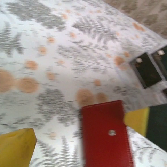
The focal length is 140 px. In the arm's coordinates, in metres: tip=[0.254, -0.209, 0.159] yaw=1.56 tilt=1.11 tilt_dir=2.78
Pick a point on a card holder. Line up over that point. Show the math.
Card holder: at (106, 135)
Spot straight below the gripper: (45, 150)
Gap right in the picture ≈ 0.078 m
Gap up in the picture ≈ 0.022 m
Picture right, in the arm's axes = (cos(yaw), sin(yaw)) = (cos(1.56), sin(1.56)) = (0.011, 1.000)
Picture up, in the arm's axes = (-sin(yaw), cos(yaw)) = (-1.000, 0.011)
Move = gap right × picture right + gap up × picture up = 0.078 × (0.011, 1.000) + 0.022 × (-1.000, 0.011) = (-0.021, 0.078) m
New position = tip + move = (0.254, -0.209) + (-0.021, 0.078) = (0.233, -0.131) m
Length of the move = √((-0.021)² + 0.078²) = 0.081 m
Lined up before the move (within 0.02 m)? 0.081 ≥ 0.02, so no
